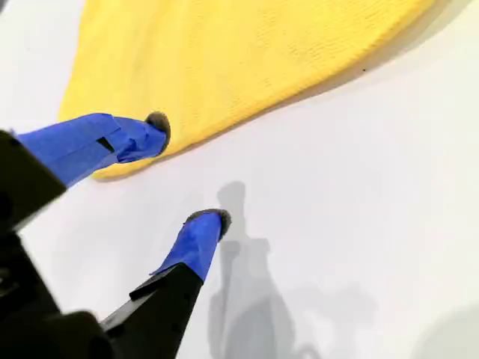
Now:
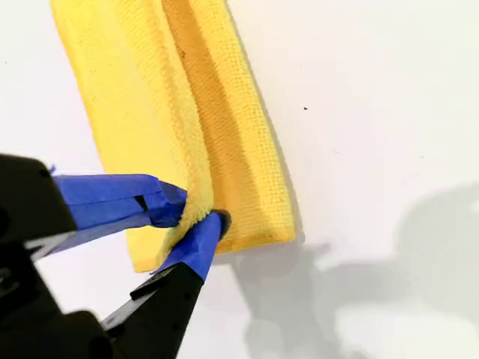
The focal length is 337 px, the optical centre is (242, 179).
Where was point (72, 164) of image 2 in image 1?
[17, 102]
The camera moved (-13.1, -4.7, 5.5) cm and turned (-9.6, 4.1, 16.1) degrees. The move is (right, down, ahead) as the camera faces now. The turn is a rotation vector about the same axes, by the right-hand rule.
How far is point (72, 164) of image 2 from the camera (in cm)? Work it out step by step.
Match in image 1: (17, 102)
Lens distortion: small
Corrected for the turn = (17, 102) rotated by (9.6, -4.1, -16.1) degrees = (-52, 111)
Parallax in x = -52 - 72 = -124 px
Pixels from centre = -52 - 242 = -294 px
Depth = (focal length × move right - pixels from centre × move ahead) / parallax = (337 × (-13.1) - (-294) × 5.5) / (-124) = (-4414.7 - (-1617)) / (-124) = -2797.7 / (-124) = 22.6 cm
